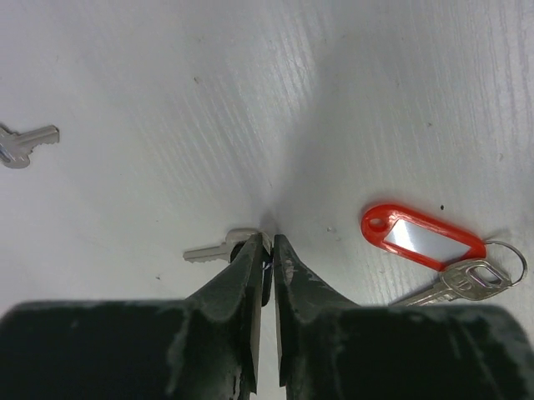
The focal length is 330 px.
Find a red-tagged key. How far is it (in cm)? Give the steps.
Location: (423, 239)
Edges: (364, 216), (470, 258)
Apparent span = √((470 - 364)² + (258 - 216)²) = 114 px
Real span ≈ 4.4 cm
Depth = focal length · real span / apparent span = 330 · 4.4 / 114 = 12.7 cm
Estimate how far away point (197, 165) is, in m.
0.143
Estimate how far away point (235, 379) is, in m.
0.065
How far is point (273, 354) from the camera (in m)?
0.207
